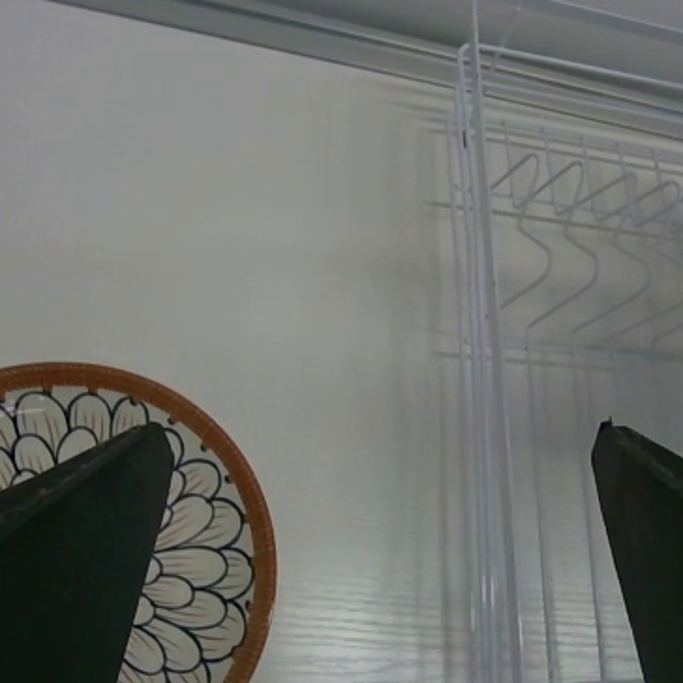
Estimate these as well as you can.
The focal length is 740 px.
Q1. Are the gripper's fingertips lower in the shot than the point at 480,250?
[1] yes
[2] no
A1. [1] yes

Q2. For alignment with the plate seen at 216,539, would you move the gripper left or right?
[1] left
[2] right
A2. [1] left

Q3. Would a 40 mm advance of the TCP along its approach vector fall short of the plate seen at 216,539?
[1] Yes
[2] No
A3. [1] Yes

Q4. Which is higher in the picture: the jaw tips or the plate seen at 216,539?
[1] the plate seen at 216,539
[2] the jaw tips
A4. [2] the jaw tips

